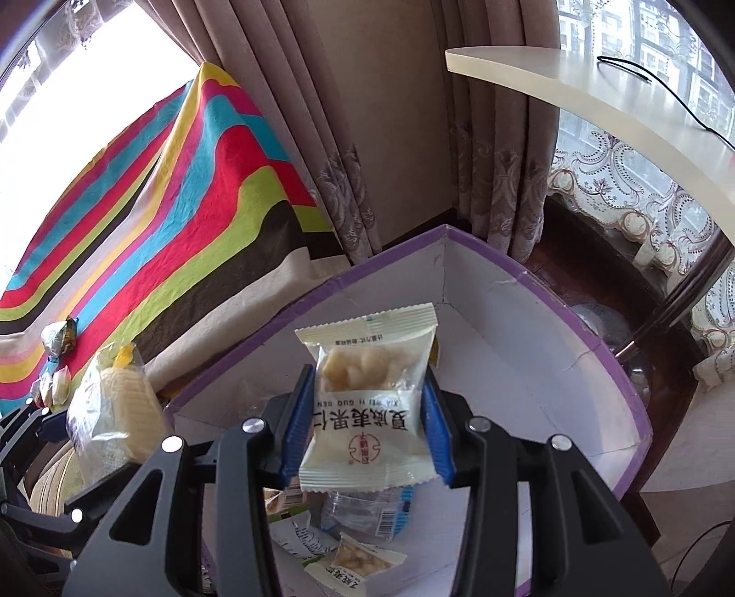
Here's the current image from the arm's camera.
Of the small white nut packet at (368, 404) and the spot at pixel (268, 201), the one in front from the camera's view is the small white nut packet at (368, 404).
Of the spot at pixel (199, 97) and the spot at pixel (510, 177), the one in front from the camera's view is the spot at pixel (199, 97).
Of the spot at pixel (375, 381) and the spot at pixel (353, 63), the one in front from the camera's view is the spot at pixel (375, 381).
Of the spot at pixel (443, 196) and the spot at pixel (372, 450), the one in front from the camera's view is the spot at pixel (372, 450).
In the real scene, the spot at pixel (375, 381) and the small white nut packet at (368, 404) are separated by 1 cm, point to point.
